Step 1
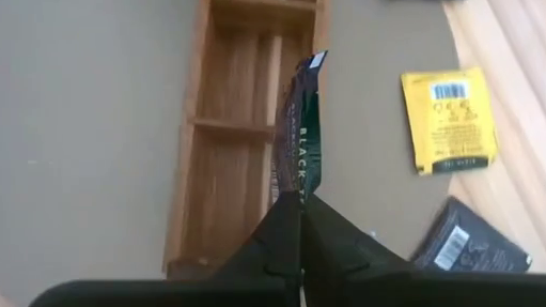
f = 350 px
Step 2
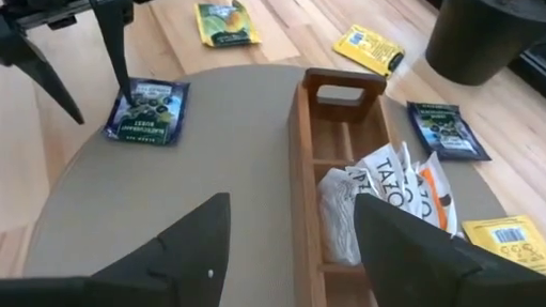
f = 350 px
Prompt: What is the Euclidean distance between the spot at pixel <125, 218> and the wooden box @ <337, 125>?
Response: 0.20 m

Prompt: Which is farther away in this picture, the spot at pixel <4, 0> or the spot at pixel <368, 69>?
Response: the spot at pixel <368, 69>

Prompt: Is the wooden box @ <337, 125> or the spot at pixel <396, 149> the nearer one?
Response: the spot at pixel <396, 149>

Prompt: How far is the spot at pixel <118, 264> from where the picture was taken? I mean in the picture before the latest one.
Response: 0.22 m

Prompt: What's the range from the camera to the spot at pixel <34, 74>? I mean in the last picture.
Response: 0.24 m

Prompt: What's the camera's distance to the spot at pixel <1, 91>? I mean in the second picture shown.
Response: 0.31 m

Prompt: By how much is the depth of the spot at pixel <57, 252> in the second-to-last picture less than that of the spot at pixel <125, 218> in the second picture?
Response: 0.04 m

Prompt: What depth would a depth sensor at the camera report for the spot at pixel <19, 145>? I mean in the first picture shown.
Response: 0.22 m

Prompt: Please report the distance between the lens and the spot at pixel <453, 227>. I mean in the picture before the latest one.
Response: 0.25 m

